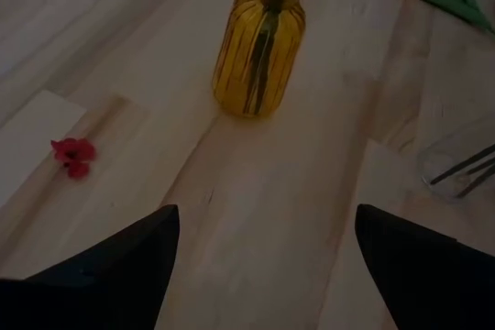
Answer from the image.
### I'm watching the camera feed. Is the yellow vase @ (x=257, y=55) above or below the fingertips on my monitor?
above

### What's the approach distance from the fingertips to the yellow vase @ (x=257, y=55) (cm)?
about 13.9 centimetres

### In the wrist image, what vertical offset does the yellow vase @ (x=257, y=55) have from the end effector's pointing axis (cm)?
up 5.8 centimetres

